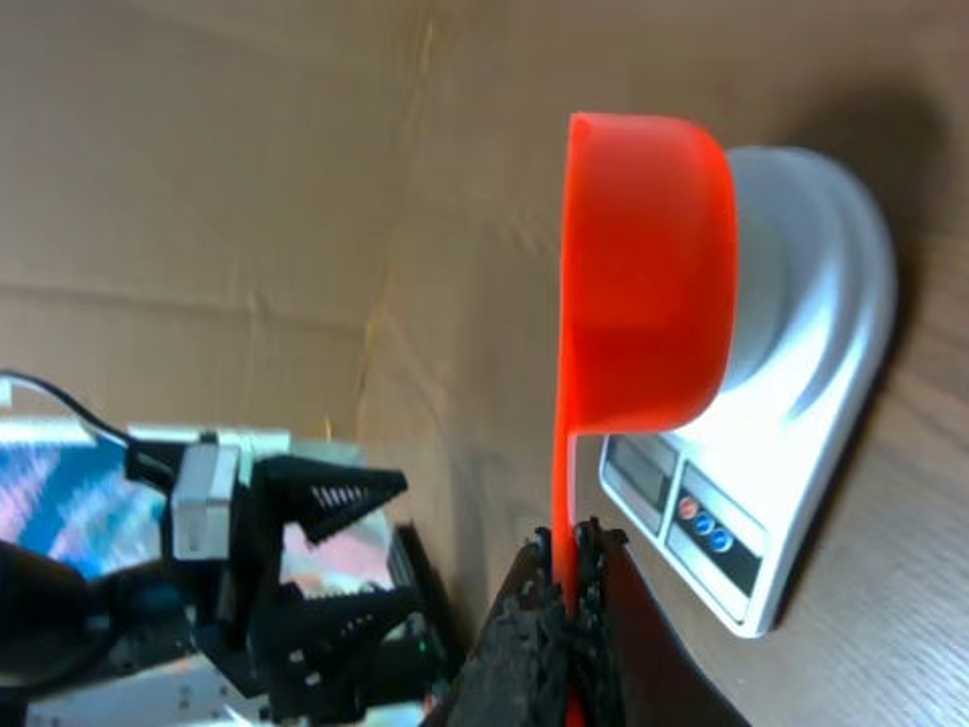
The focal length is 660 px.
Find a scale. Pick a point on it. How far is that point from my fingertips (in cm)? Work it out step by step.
Where the fingertips would meet: at (553, 600), depth ≈ 9.5 cm
Scale: at (715, 483), depth ≈ 32.7 cm
Ahead = object depth - fingertip depth = 32.7 - 9.5 = 23.2 cm
Right of the fingertips ≈ 8.0 cm
Down from the fingertips ≈ 2.7 cm
Distance = √(ahead² + right² + down²) = √(23.2² + 8.0² + 2.7²) = 24.7 cm
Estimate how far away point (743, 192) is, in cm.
28.6
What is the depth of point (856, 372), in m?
0.27
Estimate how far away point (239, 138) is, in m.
0.88
